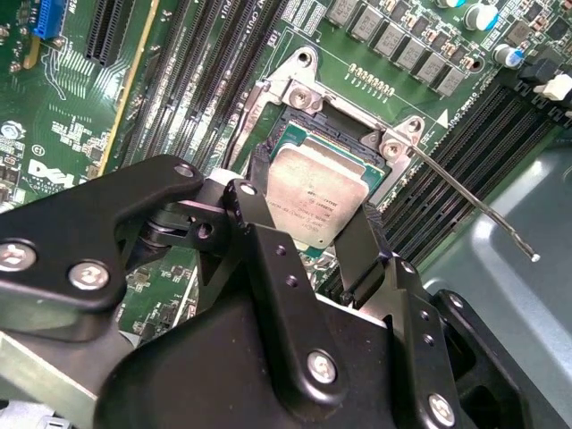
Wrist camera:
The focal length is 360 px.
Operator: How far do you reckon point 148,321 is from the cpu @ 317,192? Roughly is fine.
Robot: Around 0.14 metres.
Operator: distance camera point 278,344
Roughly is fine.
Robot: Around 0.07 metres.
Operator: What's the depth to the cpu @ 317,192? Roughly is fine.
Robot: Around 0.15 metres.
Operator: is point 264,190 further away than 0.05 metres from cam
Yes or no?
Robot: Yes.
